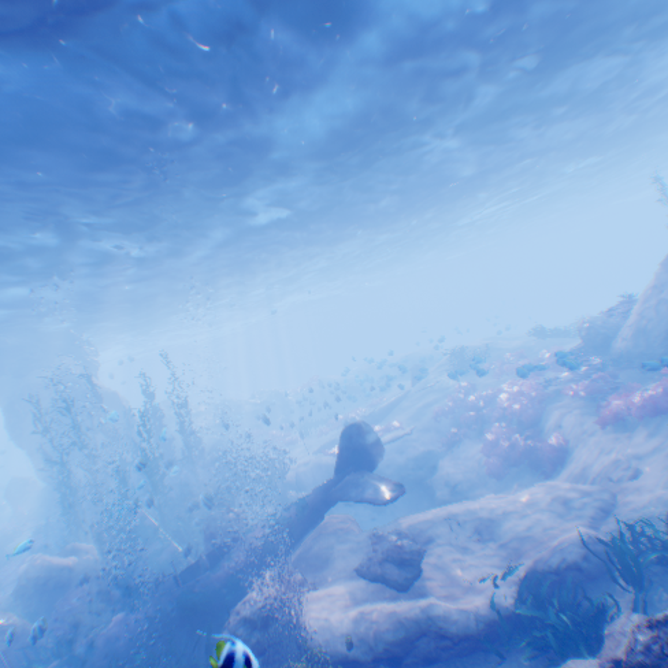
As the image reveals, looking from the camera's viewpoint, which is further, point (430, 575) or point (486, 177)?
point (486, 177)

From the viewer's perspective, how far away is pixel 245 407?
124 ft

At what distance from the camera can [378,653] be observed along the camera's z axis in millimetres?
8072

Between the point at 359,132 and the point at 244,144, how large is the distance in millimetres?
4175

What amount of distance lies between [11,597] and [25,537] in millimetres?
13373

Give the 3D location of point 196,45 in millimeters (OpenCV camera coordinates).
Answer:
(-2817, -5784, 8877)

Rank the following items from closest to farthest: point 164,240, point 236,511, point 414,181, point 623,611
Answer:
point 623,611, point 236,511, point 164,240, point 414,181

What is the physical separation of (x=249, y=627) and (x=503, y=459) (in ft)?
41.2

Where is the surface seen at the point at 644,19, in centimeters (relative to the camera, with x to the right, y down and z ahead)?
(919, -938, 1447)

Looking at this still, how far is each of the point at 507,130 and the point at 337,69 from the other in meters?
11.7

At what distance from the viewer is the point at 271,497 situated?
20.0 meters

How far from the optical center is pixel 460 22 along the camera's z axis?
11.3 meters

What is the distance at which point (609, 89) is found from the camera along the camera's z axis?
19.4 m

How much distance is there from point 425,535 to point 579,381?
34.0 feet

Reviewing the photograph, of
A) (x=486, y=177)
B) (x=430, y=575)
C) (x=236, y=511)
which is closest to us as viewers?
(x=430, y=575)

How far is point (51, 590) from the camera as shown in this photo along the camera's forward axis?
1347cm

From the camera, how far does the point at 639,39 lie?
15689 millimetres

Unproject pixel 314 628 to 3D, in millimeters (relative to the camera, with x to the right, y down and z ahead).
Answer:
(-445, 6130, 8812)

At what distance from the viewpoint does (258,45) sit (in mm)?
9521

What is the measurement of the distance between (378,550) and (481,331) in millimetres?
72115

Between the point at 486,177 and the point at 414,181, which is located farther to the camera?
the point at 486,177

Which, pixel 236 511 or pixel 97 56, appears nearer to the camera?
pixel 97 56

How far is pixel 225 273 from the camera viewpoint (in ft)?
97.0
